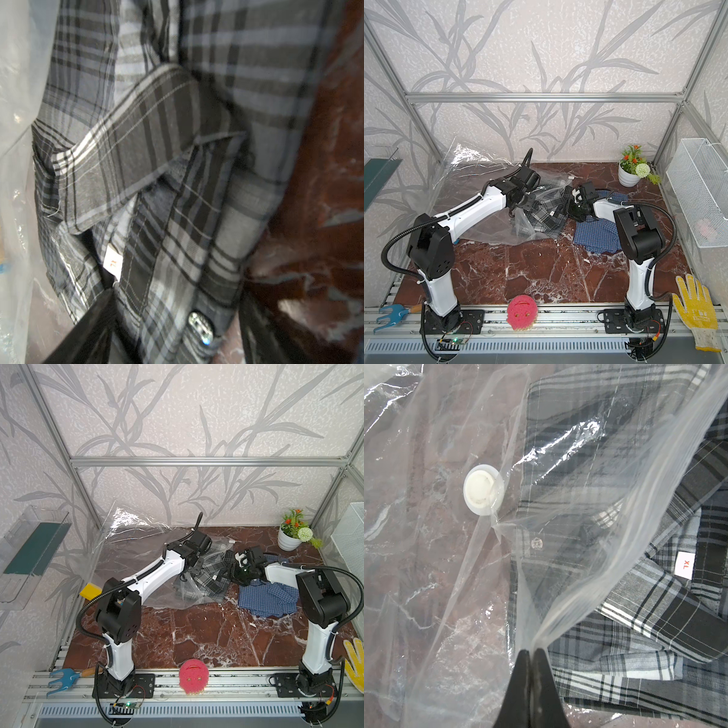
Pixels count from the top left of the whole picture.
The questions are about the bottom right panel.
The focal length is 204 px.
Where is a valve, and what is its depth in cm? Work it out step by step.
Position in the image: (483, 490)
Edge pixels: (477, 514), (489, 465)
Apparent span = √((489 − 477)² + (514 − 465)²) = 50 px
Physical span ≈ 5.8 cm
Distance from the camera = focal length × physical span / apparent span = 204 × 5.8 / 50 = 23.7 cm
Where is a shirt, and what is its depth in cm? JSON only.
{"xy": [654, 609], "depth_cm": 18.0}
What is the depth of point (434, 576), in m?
0.26
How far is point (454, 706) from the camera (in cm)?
24.0
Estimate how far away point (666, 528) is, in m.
0.18
